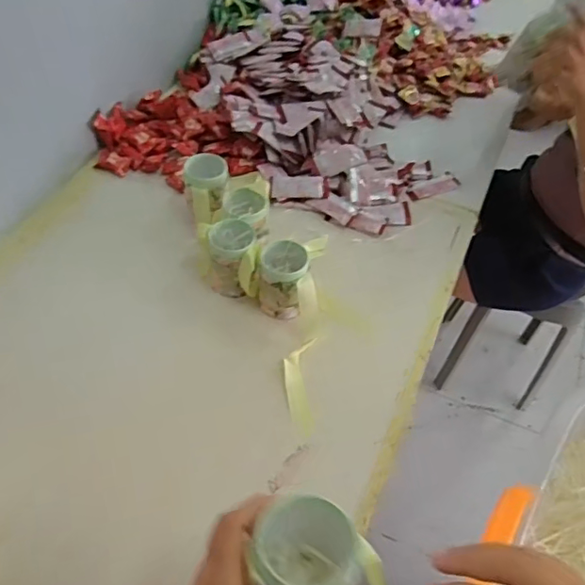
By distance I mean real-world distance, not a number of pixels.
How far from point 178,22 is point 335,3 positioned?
0.386m

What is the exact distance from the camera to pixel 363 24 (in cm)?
129.4

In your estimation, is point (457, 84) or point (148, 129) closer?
point (148, 129)

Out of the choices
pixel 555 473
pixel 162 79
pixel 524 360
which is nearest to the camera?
pixel 555 473

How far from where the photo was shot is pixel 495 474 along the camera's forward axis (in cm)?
144.2

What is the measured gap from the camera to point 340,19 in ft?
4.279

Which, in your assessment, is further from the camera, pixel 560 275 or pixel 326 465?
pixel 560 275

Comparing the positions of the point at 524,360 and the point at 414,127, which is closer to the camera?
the point at 414,127

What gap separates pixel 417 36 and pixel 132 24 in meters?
0.626

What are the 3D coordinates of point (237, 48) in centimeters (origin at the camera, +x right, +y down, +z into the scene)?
(-11.6, -51.0, 118.0)

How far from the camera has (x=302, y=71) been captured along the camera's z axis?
3.648 ft

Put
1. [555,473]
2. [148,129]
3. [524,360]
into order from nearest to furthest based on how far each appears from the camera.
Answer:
1. [555,473]
2. [148,129]
3. [524,360]

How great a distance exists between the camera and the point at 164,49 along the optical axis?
1.148 meters

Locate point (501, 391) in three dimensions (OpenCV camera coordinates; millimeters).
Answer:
(592, 282, 1521)

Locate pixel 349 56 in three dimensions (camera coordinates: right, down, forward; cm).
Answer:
(12.1, -49.5, 118.6)

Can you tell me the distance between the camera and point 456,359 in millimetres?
1489

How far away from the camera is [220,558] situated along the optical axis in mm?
335

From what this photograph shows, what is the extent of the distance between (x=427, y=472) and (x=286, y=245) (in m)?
0.876

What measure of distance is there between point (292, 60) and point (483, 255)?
56.1cm

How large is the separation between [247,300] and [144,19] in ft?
2.126

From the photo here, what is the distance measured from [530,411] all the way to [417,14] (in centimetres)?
107.2

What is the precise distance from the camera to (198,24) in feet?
4.013

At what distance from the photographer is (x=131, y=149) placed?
1009 millimetres
